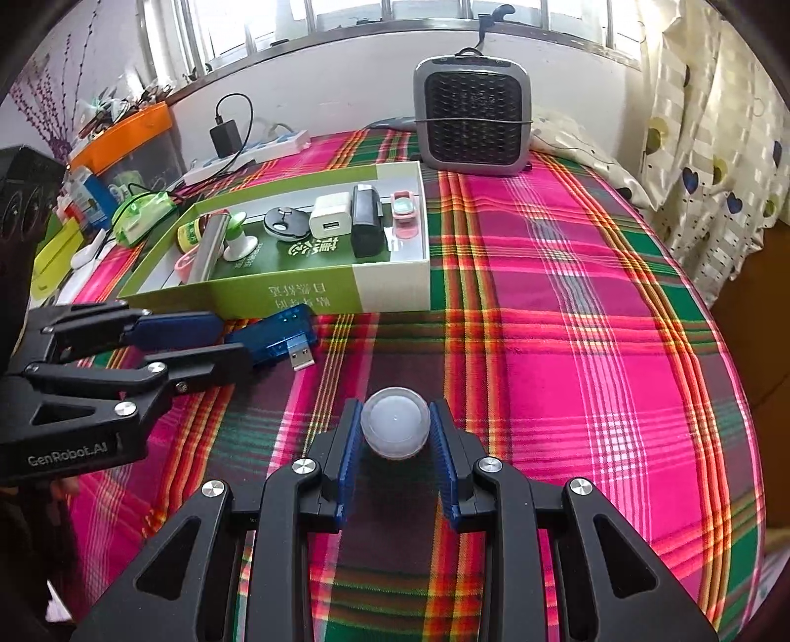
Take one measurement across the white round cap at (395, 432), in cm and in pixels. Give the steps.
Physical size ≈ 2.8 cm
Edges: (395, 387), (395, 459)
Apparent size = 459 - 387 = 72 px
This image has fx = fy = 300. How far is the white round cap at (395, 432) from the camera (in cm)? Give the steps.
Depth = focal length * physical size / apparent size = 300 * 2.8 / 72 = 11.7 cm
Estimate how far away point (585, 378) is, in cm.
12.9
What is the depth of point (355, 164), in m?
0.333
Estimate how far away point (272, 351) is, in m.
0.151
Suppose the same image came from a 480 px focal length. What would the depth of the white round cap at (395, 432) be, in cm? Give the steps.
Depth = focal length * physical size / apparent size = 480 * 2.8 / 72 = 18.7 cm
